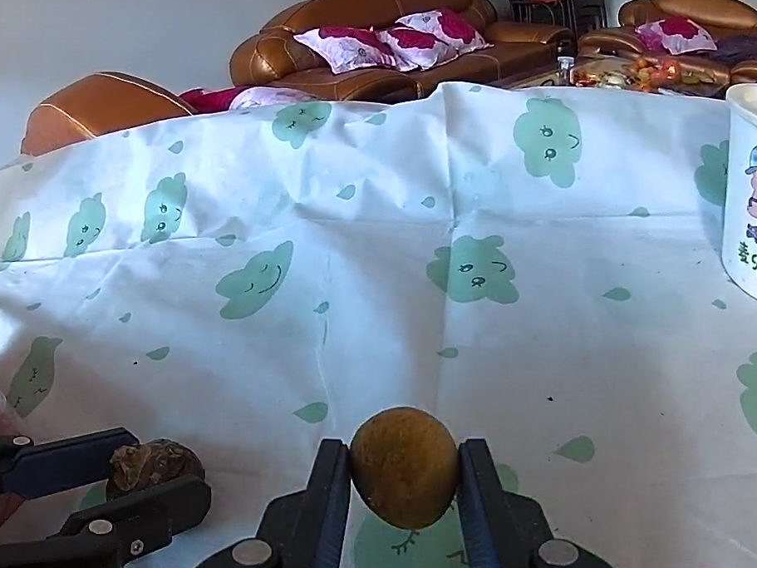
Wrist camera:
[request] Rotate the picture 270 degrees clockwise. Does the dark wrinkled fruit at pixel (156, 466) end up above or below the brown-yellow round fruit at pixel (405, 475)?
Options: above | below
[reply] below
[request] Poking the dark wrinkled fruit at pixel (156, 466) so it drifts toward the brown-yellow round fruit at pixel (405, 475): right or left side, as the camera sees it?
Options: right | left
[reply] left
